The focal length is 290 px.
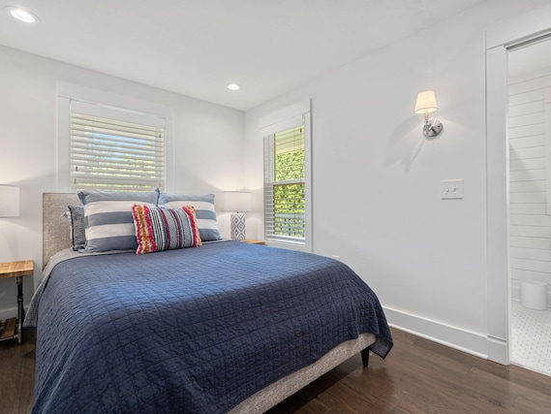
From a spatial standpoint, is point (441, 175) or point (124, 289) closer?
point (124, 289)

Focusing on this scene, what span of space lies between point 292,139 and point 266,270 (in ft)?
7.19

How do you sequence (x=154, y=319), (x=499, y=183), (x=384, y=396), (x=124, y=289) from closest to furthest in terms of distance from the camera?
(x=154, y=319)
(x=124, y=289)
(x=384, y=396)
(x=499, y=183)

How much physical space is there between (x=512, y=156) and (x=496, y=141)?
64.1 inches

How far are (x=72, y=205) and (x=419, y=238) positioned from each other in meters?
3.10

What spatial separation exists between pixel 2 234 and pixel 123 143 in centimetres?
131

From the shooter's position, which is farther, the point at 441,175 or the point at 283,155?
the point at 283,155

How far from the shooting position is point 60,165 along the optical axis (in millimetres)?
2704

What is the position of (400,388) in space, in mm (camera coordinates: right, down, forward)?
(708, 1027, 1619)

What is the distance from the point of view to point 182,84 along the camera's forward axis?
3.22 metres

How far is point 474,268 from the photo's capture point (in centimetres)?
200

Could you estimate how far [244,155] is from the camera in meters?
4.14

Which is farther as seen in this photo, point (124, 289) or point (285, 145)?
point (285, 145)

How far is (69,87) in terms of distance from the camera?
2.74 m

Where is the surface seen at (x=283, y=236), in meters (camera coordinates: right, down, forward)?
(0.10, 0.37, 3.63)

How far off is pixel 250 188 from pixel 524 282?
129 inches

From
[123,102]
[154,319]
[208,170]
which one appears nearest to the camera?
[154,319]

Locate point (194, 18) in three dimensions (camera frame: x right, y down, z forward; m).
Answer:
(-0.60, -1.38, 2.11)

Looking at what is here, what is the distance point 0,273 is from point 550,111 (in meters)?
4.94

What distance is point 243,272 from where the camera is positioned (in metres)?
1.52

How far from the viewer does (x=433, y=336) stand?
2203mm

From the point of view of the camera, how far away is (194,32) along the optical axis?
2266 millimetres

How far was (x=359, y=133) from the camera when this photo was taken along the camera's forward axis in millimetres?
2691
